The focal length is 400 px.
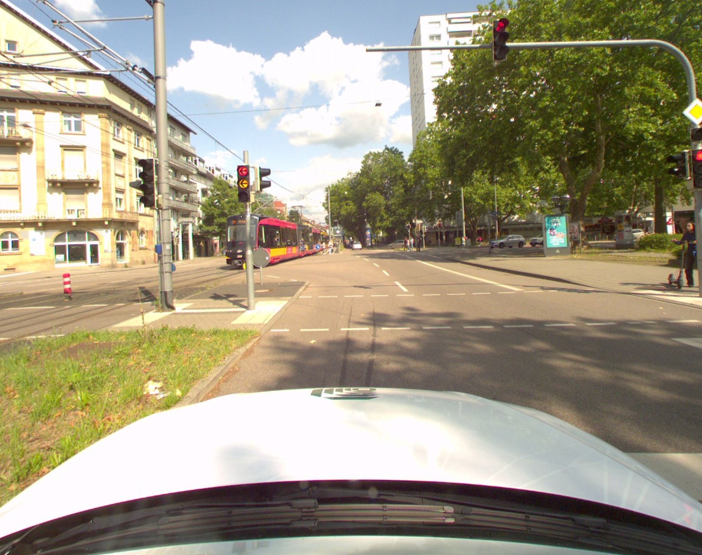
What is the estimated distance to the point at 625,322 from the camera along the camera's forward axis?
699 centimetres

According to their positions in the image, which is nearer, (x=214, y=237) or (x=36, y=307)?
(x=36, y=307)

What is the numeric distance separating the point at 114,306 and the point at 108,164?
33.4 metres

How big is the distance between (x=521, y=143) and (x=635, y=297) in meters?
14.5

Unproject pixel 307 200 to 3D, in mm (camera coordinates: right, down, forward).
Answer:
(-5567, -9663, 49942)

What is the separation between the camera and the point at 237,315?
842 centimetres

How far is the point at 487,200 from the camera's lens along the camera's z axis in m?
62.5

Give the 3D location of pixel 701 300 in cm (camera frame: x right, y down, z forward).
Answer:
(724, 44, 861)

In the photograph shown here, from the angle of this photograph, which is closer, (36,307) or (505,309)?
(505,309)

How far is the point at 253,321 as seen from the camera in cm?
763

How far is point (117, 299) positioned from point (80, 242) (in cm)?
3074

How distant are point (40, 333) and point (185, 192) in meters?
53.6

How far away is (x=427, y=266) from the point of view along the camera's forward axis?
2231 centimetres

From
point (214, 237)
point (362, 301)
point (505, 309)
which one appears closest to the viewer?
point (505, 309)

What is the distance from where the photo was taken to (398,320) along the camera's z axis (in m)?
7.48

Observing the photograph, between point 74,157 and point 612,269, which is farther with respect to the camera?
point 74,157

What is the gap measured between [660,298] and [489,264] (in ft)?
38.3

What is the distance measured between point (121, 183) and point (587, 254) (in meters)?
40.9

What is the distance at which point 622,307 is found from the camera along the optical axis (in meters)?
8.35

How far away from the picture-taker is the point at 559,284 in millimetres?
12279

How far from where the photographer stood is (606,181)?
6321 centimetres

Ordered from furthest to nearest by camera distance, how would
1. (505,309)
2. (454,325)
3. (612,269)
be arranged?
1. (612,269)
2. (505,309)
3. (454,325)

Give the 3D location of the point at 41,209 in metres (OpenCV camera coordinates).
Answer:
(-27.88, -6.02, 34.64)
